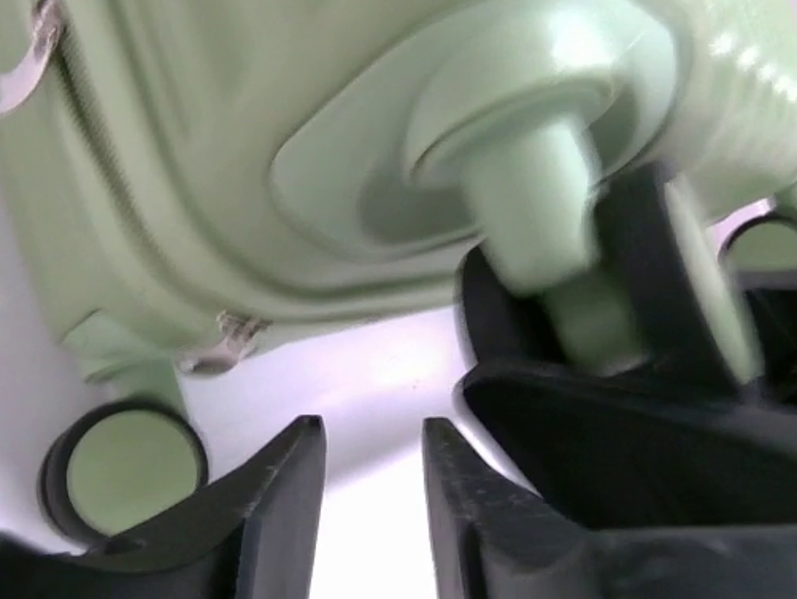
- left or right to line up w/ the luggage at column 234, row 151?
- That's left.
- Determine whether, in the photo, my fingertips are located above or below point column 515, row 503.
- The fingertips appear above point column 515, row 503 in the photo.
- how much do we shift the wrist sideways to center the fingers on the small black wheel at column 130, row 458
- Approximately 9.9 cm left.
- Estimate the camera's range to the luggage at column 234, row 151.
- It's roughly 14.3 cm from the lens.
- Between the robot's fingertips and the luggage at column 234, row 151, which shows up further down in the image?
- In the image, the robot's fingertips appear further down.
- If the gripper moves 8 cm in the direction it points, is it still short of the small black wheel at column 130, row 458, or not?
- No
